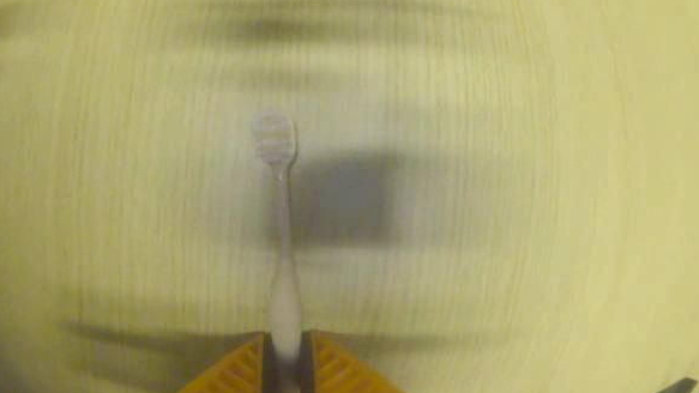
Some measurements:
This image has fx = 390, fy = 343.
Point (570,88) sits 15.6 centimetres from the camera.
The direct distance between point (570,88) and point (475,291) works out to 11.4 centimetres.
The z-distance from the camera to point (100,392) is 13.9 centimetres.
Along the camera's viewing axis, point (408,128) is 14.9 centimetres out.
